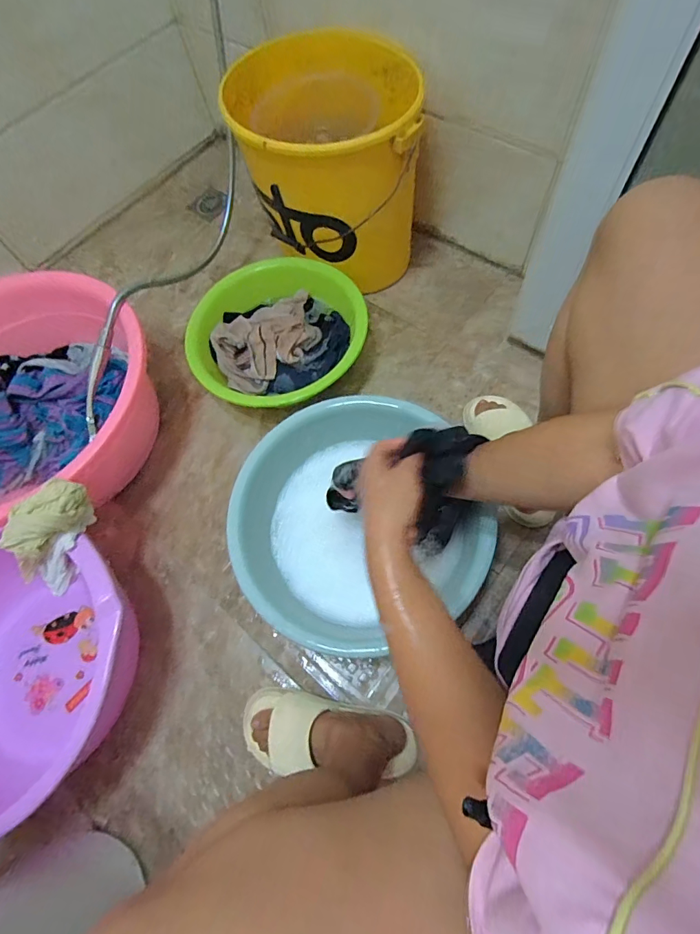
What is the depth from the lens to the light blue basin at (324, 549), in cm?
68.8
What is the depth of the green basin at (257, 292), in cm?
84.1
